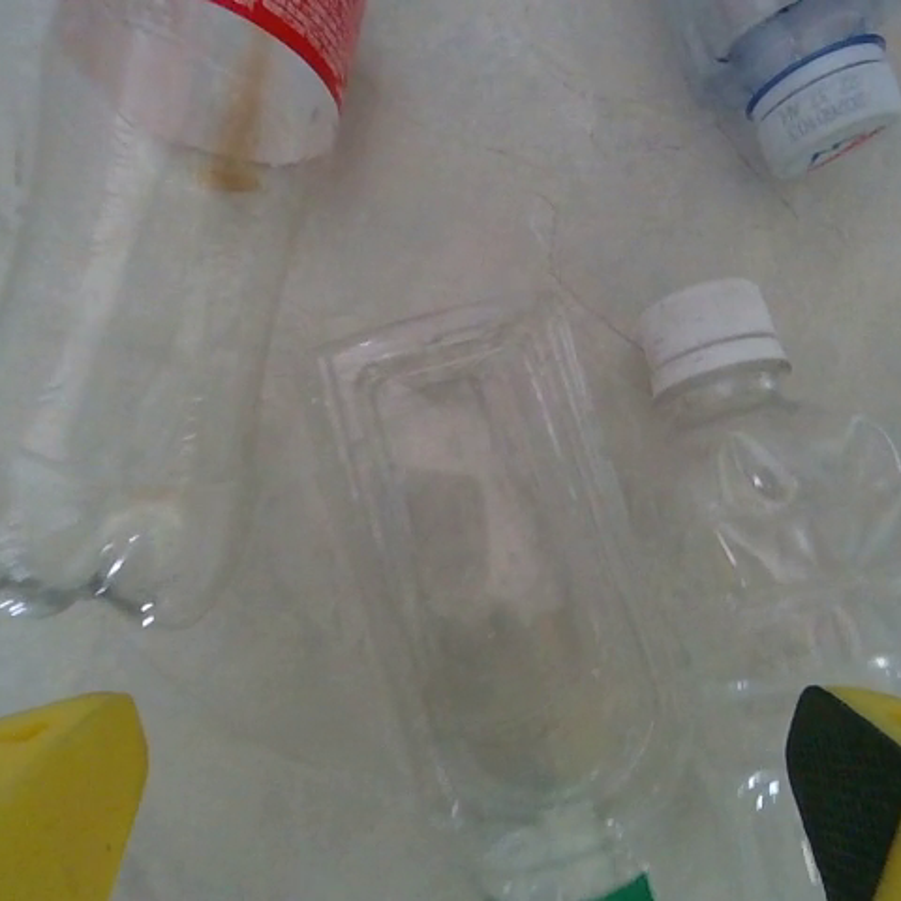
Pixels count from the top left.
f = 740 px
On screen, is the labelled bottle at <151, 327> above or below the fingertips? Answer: In the shot, the labelled bottle at <151, 327> is above the fingertips.
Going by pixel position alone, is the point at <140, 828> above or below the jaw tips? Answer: The point at <140, 828> appears below the jaw tips in the image.
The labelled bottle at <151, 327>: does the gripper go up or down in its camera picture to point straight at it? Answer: Up, as the camera sees it.
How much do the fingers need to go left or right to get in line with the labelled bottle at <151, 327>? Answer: Probably 8.1 centimetres to the left.
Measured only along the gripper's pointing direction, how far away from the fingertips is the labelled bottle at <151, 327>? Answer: Roughly 11.6 centimetres ahead of the tips.
